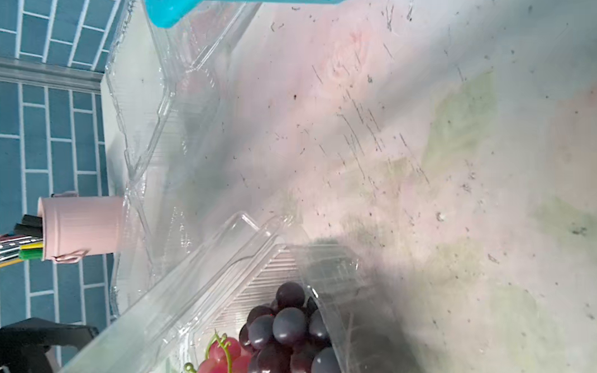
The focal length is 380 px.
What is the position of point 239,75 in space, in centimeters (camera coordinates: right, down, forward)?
(-5.1, -9.3, 34.7)

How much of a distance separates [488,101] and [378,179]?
7.3cm

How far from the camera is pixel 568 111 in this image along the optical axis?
141mm

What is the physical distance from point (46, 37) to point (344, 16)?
2.268 feet

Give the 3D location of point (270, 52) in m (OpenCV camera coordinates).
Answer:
(-0.021, -0.100, 0.308)

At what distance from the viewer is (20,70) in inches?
30.32

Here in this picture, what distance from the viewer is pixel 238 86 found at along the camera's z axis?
350 millimetres

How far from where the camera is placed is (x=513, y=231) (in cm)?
15.8

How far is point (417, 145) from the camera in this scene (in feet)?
0.645

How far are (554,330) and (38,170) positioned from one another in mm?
857

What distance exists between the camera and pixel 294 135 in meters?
0.283

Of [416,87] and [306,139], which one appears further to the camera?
[306,139]

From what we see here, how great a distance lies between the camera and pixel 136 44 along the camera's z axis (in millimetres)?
597

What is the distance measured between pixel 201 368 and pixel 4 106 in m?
0.735

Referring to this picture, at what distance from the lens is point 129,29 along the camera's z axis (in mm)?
633

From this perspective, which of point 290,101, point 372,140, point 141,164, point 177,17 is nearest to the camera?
point 177,17

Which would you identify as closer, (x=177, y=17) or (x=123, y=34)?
(x=177, y=17)

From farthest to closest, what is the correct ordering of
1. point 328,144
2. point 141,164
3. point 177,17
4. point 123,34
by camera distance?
point 123,34 → point 141,164 → point 328,144 → point 177,17

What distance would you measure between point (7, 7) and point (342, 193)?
2.247 feet

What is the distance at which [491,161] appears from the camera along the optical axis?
0.165m

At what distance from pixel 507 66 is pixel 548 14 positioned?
0.023 metres

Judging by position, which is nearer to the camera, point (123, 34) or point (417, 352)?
point (417, 352)

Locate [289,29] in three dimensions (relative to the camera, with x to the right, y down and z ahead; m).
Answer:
(-0.005, -0.110, 0.287)
